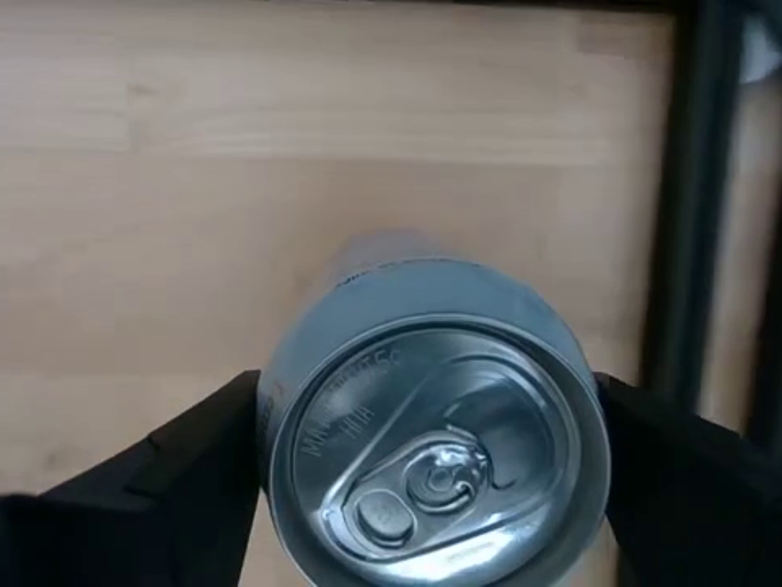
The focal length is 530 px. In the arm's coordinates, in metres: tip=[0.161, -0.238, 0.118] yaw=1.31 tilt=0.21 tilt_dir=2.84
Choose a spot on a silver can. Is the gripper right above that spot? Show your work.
Silver can: at (434, 432)
Where the gripper would land: (427, 387)
Gap right in the picture: about -0.001 m
Gap up in the picture: about 0.001 m
Picture right, in the arm's axes = (cos(yaw), sin(yaw)) = (cos(1.31), sin(1.31)) = (0.258, 0.966)
Picture up, in the arm's axes = (-sin(yaw), cos(yaw)) = (-0.966, 0.258)
Move = gap right * picture right + gap up * picture up = -0.001 * (0.258, 0.966) + 0.001 * (-0.966, 0.258) = (-0.001, -0.001) m
Target = tip + move = (0.161, -0.238) + (-0.001, -0.001) = (0.160, -0.239) m
Length of the move = sqrt((-0.001)^2 + (-0.001)^2) = 0.001 m
Lined up (within 0.02 m)? 0.001 < 0.02, so yes
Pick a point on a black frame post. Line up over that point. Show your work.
Black frame post: at (693, 212)
Where the gripper would land: (427, 387)
Gap right in the picture: about 0.121 m
Gap up in the picture: about 0.038 m
Picture right, in the arm's axes = (cos(yaw), sin(yaw)) = (cos(1.31), sin(1.31)) = (0.258, 0.966)
Picture up, in the arm's axes = (-sin(yaw), cos(yaw)) = (-0.966, 0.258)
Move = gap right * picture right + gap up * picture up = 0.121 * (0.258, 0.966) + 0.038 * (-0.966, 0.258) = (-0.005, 0.127) m
Target = tip + move = (0.161, -0.238) + (-0.005, 0.127) = (0.156, -0.111) m
Length of the move = sqrt((-0.005)^2 + 0.127^2) = 0.127 m
Lined up already (within 0.02 m)? 0.127 >= 0.02, so no
